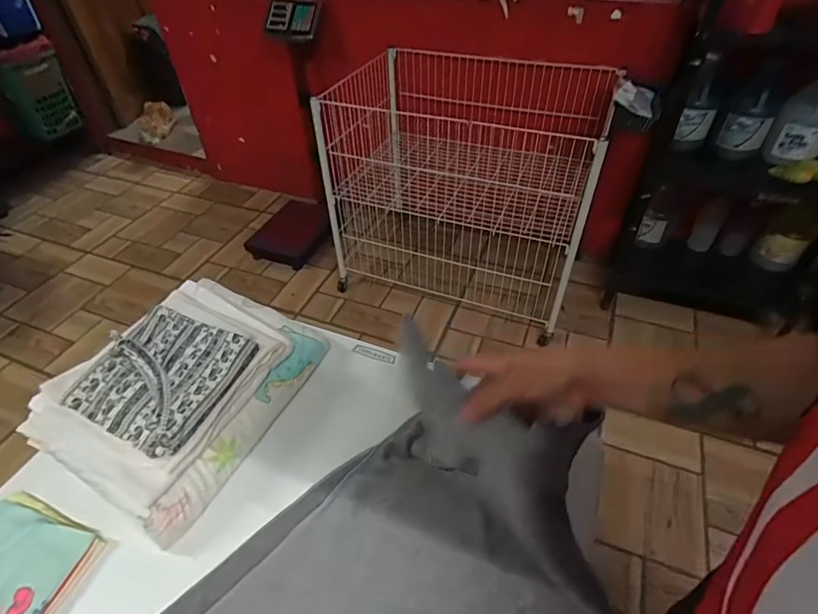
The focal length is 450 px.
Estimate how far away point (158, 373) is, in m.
0.565
